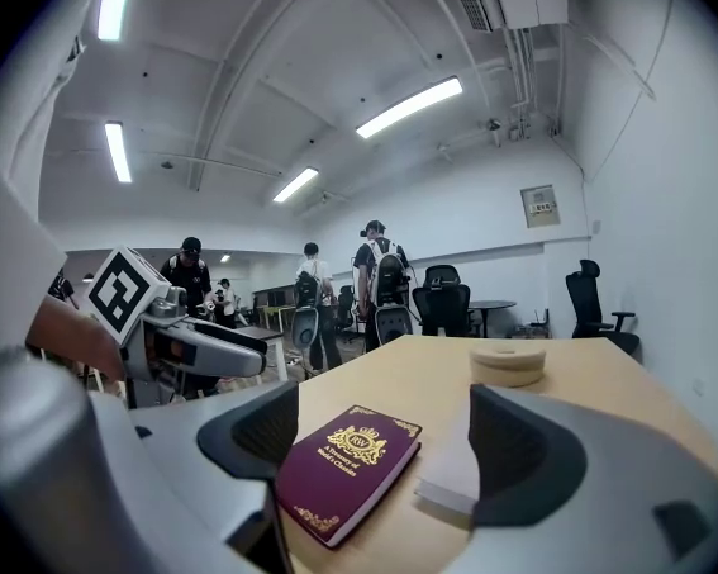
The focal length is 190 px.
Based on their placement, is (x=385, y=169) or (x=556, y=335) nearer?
(x=556, y=335)

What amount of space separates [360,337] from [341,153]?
3.49 metres

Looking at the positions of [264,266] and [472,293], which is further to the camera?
[264,266]

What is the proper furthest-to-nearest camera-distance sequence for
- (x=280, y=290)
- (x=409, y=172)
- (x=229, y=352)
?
(x=280, y=290) > (x=409, y=172) > (x=229, y=352)

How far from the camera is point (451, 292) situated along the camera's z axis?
144.1 cm

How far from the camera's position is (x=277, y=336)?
1.42 metres

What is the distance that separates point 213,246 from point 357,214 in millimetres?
3114

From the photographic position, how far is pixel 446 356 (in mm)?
655

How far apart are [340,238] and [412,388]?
4113 millimetres

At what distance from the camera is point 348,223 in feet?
13.43

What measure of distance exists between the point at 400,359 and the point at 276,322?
608.1 centimetres

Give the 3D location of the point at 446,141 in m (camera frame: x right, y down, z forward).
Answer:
(1.208, -2.133, 2.207)

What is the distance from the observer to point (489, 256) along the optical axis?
7.727 feet

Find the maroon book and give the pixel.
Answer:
[346,469]

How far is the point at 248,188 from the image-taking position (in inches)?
144.48

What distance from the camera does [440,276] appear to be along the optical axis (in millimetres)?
1573

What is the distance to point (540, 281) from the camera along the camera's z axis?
6.160 feet

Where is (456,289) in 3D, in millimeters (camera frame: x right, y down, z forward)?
(781, 18, 1413)
